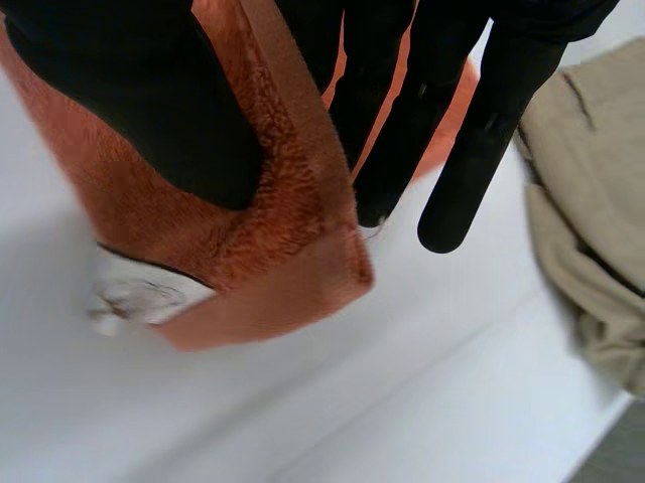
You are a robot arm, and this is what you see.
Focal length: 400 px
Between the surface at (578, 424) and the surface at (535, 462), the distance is 4.7 cm.
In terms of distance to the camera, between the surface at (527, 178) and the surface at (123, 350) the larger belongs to the surface at (527, 178).
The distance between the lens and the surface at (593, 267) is 27.9 cm.
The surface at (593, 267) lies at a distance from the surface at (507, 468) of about 15.2 cm.
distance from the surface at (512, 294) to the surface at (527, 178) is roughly 9.1 cm
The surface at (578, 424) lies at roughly 29.0 cm from the camera.
